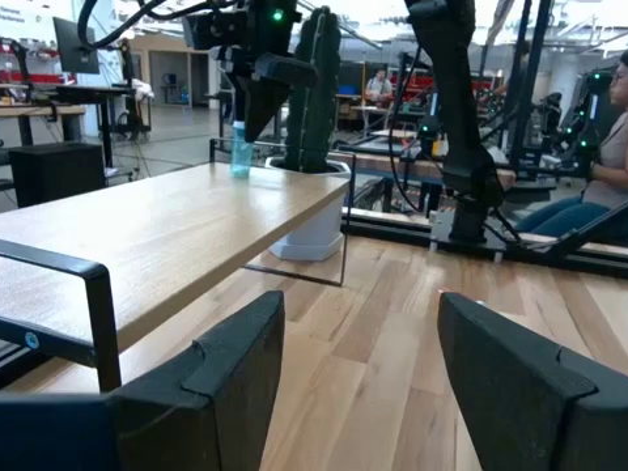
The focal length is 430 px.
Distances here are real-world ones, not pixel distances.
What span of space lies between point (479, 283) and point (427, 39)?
34.2 centimetres

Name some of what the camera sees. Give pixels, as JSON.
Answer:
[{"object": "person", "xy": [623, 145]}]

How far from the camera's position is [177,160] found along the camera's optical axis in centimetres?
481.6

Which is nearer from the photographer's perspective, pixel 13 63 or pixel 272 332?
pixel 272 332

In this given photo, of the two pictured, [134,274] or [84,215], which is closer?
[134,274]

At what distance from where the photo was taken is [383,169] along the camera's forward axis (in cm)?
172.1

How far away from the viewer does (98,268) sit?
0.541ft

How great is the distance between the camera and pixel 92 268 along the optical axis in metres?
0.16

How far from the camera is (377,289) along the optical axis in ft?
1.85

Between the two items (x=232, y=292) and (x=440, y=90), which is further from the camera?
(x=440, y=90)

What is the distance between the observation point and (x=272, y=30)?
1.416 feet

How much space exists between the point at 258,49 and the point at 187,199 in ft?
0.58

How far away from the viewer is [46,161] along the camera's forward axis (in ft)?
9.62

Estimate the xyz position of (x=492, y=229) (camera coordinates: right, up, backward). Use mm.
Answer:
(306, 10, -713)

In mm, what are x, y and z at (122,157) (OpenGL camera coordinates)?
(-2047, 834, -4618)

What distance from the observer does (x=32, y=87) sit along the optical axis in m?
3.41

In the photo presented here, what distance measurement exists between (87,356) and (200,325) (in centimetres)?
28.8

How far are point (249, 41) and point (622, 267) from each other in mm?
638
